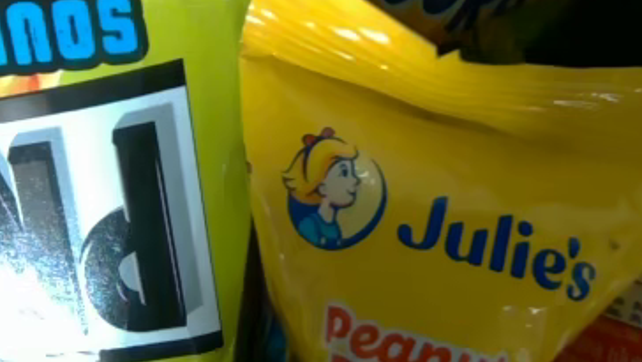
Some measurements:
pixel [268, 149] z distance from camera: 7 centimeters
pixel [115, 124] → pixel [450, 45] length: 6 centimeters
3D distance between pixel [64, 16] and pixel [50, 278]: 3 centimeters
direct distance pixel [441, 45]–pixel [268, 149]: 5 centimeters
pixel [441, 45] z distance from camera: 11 centimeters
depth reading for pixel [50, 278]: 8 centimeters
more remote of pixel [450, 45] and pixel [115, 124]: pixel [450, 45]
